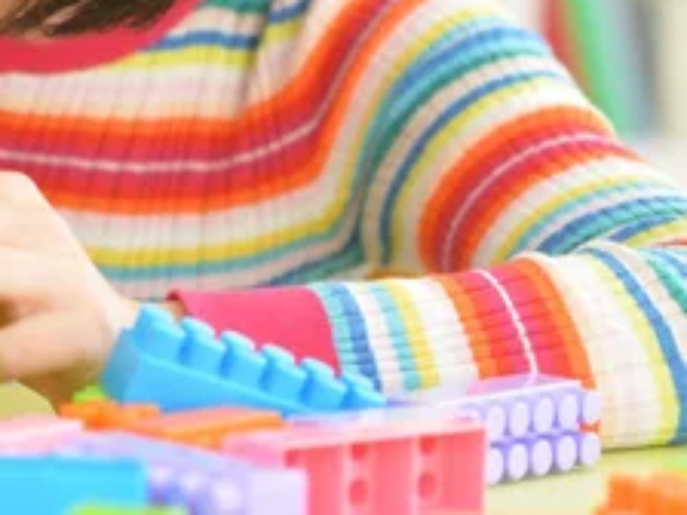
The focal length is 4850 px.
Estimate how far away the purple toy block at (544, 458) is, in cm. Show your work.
Opposite edges: (487, 463), (601, 450)
Physical span ≈ 2.9 cm
Span in the image = √((601 − 487)² + (463 − 450)²) = 115 px
Depth = focal length × physical span ÷ span in the image = 4850 × 2.9 ÷ 115 = 122.3 cm
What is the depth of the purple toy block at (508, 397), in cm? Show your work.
Opposite edges: (404, 405), (597, 391)
Physical span ≈ 4.9 cm
Span in the image = √((597 − 404)² + (405 − 391)²) = 194 px
Depth = focal length × physical span ÷ span in the image = 4850 × 4.9 ÷ 194 = 122.5 cm
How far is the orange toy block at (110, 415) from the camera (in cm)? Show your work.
Opposite edges: (56, 412), (163, 414)
Physical span ≈ 2.5 cm
Span in the image = √((163 − 56)² + (414 − 412)²) = 107 px
Depth = focal length × physical span ÷ span in the image = 4850 × 2.5 ÷ 107 = 113.3 cm
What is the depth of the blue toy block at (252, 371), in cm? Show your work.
Opposite edges: (131, 322), (381, 408)
Physical span ≈ 6.4 cm
Span in the image = √((381 − 131)² + (408 − 322)²) = 264 px
Depth = focal length × physical span ÷ span in the image = 4850 × 6.4 ÷ 264 = 117.6 cm
